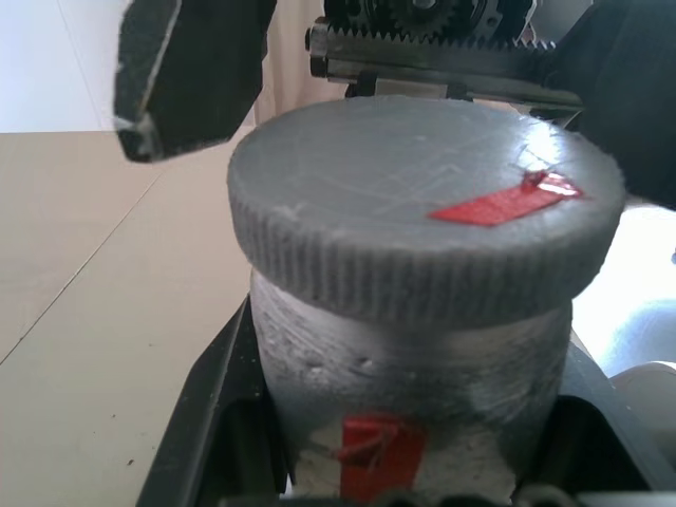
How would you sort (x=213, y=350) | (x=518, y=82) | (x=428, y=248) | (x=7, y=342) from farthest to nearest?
(x=7, y=342), (x=518, y=82), (x=213, y=350), (x=428, y=248)

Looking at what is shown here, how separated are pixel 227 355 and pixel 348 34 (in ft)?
0.267

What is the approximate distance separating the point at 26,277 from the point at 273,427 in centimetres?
37.8

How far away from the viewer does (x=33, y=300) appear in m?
0.321

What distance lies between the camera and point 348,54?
10.4 centimetres

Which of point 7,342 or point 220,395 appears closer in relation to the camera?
point 220,395

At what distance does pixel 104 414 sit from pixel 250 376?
0.724ft

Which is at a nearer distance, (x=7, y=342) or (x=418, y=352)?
(x=418, y=352)

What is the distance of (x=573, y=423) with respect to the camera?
0.203ft

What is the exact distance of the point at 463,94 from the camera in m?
0.103

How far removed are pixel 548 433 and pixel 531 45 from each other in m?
0.083

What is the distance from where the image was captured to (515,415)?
0.058 meters

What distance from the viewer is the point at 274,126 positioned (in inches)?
2.75

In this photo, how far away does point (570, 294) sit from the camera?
52 millimetres

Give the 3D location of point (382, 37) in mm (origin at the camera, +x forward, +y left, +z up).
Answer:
(101, -11, 53)

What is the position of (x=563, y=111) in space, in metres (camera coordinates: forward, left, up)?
(0.097, -0.053, 0.034)

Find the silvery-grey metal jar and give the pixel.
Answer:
(411, 413)

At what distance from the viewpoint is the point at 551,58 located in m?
0.093
